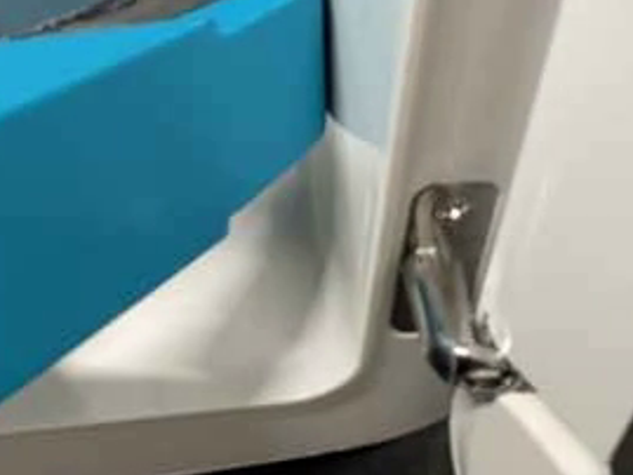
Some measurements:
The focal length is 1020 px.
(1) What distance separates the metal hinge seen at column 452, row 290 from the camera in centimetres? Round it. Tell me briefly.
Solution: 14 cm, roughly.
(2) Determine the distance from the metal hinge seen at column 452, row 290 to point column 443, row 384. I need it in centimetres. Round it. Tell me briefly.
Solution: 4 cm
(3) Which sits closer to the camera, point column 205, row 262 or point column 514, row 393, in this frame? Tell me briefly.
Solution: That's point column 514, row 393.
(4) Less than 7.9 cm from the camera: is that where point column 549, row 447 is? Write 1 for yes and 0 for no.
Solution: 0
(5) What's the z-distance of point column 427, row 71 from the camera in centimetres? Round it. Tell me briefly.
Solution: The camera is 12 cm from point column 427, row 71.
